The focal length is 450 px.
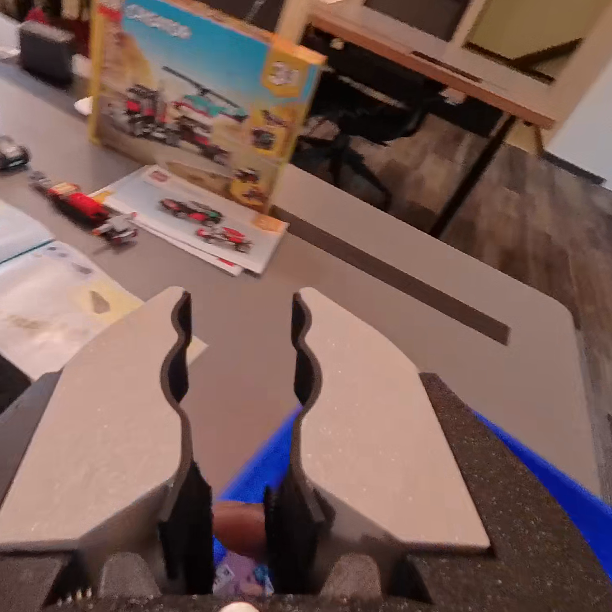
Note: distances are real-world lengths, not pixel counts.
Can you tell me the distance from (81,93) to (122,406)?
76.1 cm

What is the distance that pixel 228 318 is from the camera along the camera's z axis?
1.434ft

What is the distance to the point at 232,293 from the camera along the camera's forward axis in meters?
0.468

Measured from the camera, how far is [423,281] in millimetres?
633

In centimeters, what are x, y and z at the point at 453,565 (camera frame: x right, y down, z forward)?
(1.9, 3.5, 6.3)

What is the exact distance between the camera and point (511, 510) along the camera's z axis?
7.2cm

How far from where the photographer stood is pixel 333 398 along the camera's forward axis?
0.088 m

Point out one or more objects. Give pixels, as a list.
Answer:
- blue bin [582,517]

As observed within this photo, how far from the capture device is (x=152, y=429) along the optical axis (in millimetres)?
76

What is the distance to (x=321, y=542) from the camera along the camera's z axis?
0.239ft

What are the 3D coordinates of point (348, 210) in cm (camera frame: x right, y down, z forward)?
(5.5, -14.1, 70.6)

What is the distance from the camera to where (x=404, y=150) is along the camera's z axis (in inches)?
131.62
